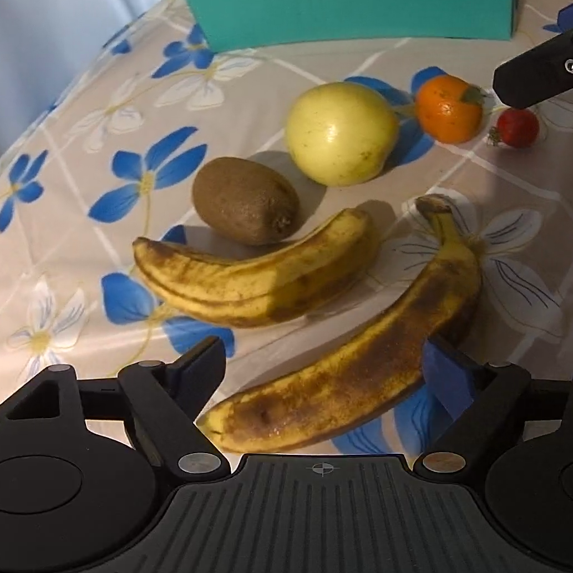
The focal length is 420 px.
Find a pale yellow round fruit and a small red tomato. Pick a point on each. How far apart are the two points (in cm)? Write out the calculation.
Pale yellow round fruit: pixel (343, 127), depth ≈ 21.0 cm
Small red tomato: pixel (515, 127), depth ≈ 22.1 cm
Gap in the image plane ≈ 10.4 cm
Depth gap = 22.1 - 21.0 = 1.1 cm
Total distance = √(gap in the image plane² + depth gap²) = √(10.4² + 1.1²) = 10.5 cm
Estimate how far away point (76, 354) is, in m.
0.230
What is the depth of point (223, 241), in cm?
24.8
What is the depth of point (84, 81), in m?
0.426
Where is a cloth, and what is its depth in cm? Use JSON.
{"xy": [35, 285], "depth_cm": 27.3}
